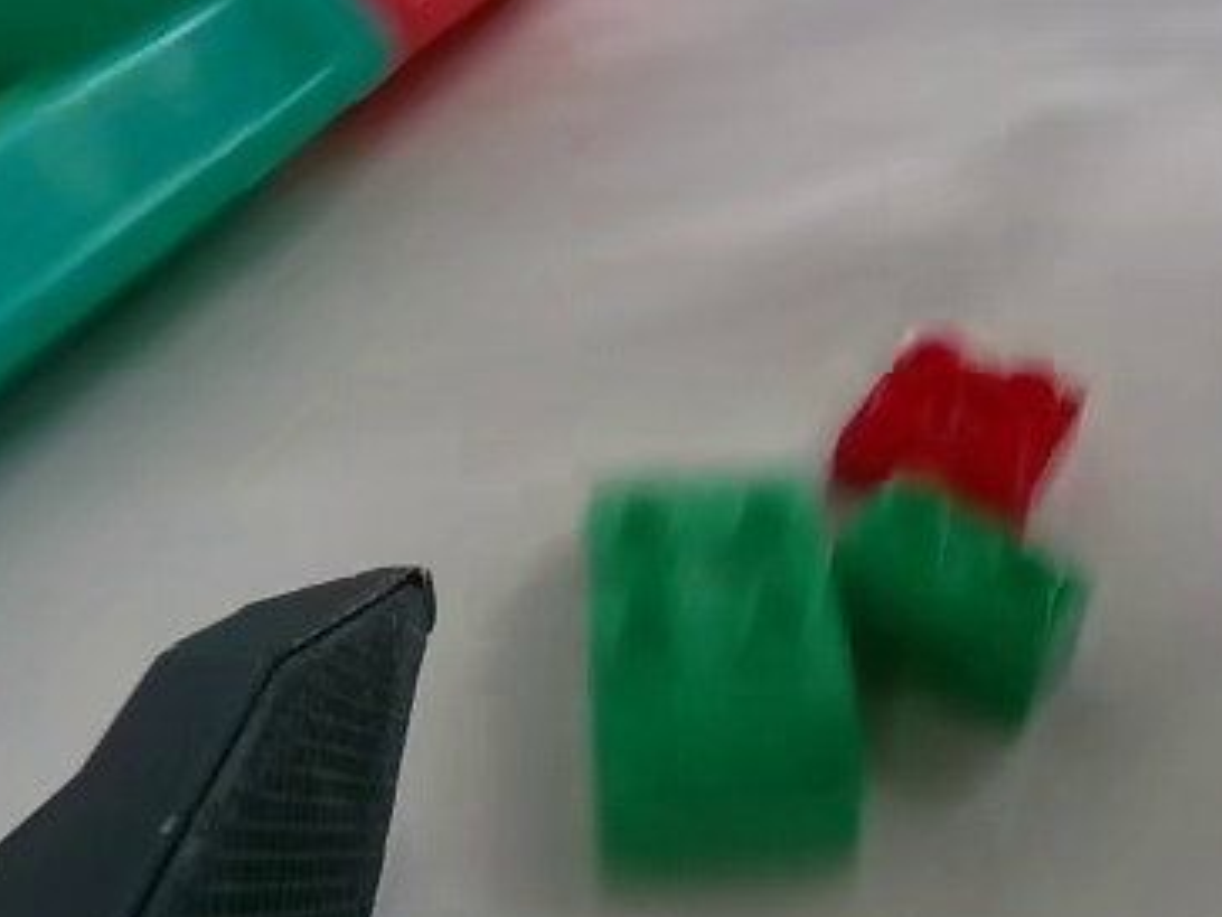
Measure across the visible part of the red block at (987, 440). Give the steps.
True size ≈ 3.0 cm
Opposite edges: (864, 402), (1056, 462)
Size in pixels = sqrt((1056 - 864)^2 + (462 - 402)^2) = 201 px
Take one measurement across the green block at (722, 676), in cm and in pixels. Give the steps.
True size ≈ 3.1 cm
Opposite edges: (592, 680), (850, 673)
Size in pixels = sqrt((850 - 592)^2 + (680 - 673)^2) = 258 px
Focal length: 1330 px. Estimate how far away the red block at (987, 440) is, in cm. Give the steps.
Depth = focal length * true size / size in pixels = 1330 * 3.0 / 201 = 19.9 cm
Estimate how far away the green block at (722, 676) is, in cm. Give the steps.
Depth = focal length * true size / size in pixels = 1330 * 3.1 / 258 = 16.0 cm
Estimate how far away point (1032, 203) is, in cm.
26.4
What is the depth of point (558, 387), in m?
0.222
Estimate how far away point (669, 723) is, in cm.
15.3
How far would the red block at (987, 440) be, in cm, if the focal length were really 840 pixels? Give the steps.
Depth = focal length * true size / size in pixels = 840 * 3.0 / 201 = 12.5 cm
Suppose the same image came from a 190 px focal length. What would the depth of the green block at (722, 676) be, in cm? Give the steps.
Depth = focal length * true size / size in pixels = 190 * 3.1 / 258 = 2.3 cm
